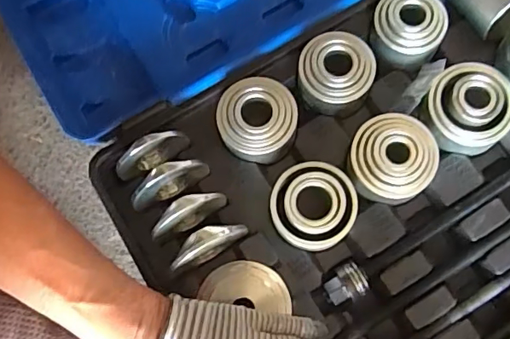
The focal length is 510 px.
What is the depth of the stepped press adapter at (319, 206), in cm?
46.5
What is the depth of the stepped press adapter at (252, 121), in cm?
47.9
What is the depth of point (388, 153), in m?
0.445
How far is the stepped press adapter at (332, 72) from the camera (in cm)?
49.5
